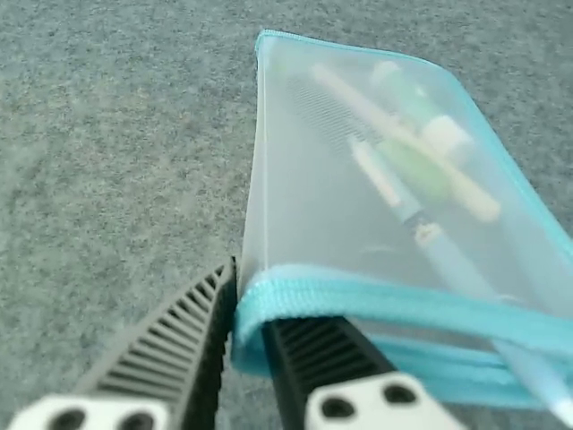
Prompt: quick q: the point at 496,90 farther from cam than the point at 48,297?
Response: Yes

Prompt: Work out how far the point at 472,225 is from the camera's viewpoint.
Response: 18.9 centimeters

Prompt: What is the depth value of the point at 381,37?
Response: 27.6 centimeters

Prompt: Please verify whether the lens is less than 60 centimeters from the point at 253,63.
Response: Yes

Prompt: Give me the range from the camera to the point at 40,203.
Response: 20.5 centimeters

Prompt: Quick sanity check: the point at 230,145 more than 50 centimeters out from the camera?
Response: No

